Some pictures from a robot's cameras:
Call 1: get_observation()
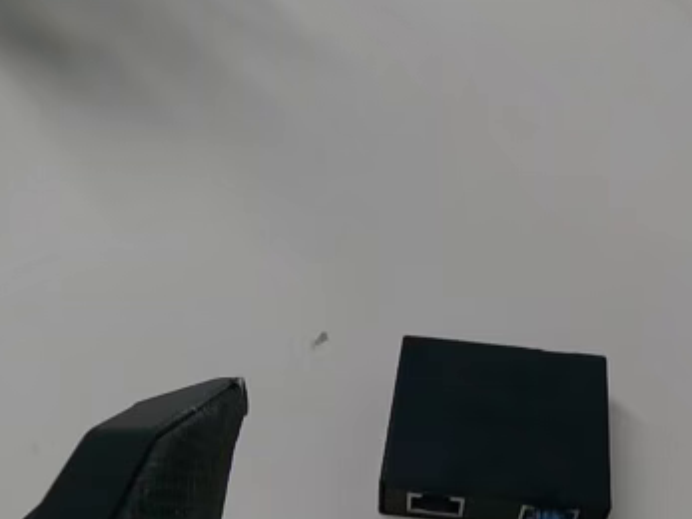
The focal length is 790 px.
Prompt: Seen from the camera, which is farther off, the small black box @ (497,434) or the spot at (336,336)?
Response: The spot at (336,336)

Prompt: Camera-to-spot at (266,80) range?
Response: ~317 millimeters

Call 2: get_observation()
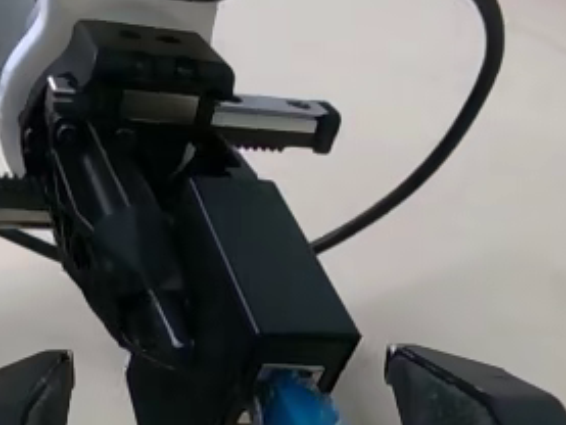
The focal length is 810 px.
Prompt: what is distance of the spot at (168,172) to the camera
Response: ~202 millimeters

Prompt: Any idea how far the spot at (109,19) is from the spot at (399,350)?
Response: ~129 millimeters

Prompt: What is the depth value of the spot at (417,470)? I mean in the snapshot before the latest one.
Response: ~180 millimeters

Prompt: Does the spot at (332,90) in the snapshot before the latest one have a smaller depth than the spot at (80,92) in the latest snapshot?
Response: No

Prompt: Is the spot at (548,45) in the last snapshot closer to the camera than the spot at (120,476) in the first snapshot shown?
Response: No

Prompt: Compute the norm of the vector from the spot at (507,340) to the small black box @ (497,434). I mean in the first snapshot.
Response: ~45 millimeters

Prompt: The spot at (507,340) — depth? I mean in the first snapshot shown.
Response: ~225 millimeters

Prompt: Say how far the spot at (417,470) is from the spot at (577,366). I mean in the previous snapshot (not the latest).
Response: ~51 millimeters

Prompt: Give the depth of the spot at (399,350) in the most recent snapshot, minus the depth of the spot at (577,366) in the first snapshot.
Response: -82 millimeters

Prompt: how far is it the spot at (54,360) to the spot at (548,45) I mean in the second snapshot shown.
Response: ~470 millimeters

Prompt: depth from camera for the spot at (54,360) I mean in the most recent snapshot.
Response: ~93 millimeters

